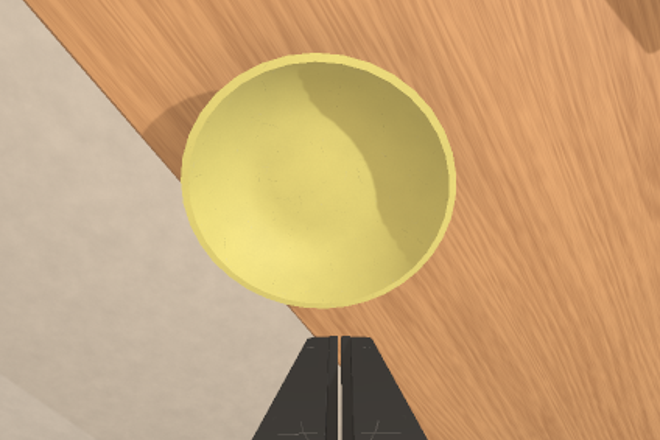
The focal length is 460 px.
1. What is the distance between the camera and the surface at column 382, row 22? Reply in plain English.
The estimated depth of the surface at column 382, row 22 from the camera is 18.8 cm.
2. The surface at column 623, row 369 is the target. How far do I shift sideways and vertically to align? Reply in plain English.
Lining the jaws up with the surface at column 623, row 369 requires a translation of 18.2 cm right and 14.3 cm down.
3. Pick whichever of the bowl @ column 318, row 181 and the surface at column 590, row 220 is closer to the fingertips. Reply in plain English.
Between the bowl @ column 318, row 181 and the surface at column 590, row 220, the end effector is closest to the bowl @ column 318, row 181.
4. In gripper-forward terms, how far away is the surface at column 623, row 369 from the tips? Reply in plain English.
Moving straight along its axis, the tool tip reaches the level of the surface at column 623, row 369 after 13.4 cm.
5. Sideways distance, fingertips to the surface at column 382, row 22? Reply in plain English.
In the left-right direction, the surface at column 382, row 22 is displaced from the claw by 1.8 cm right.
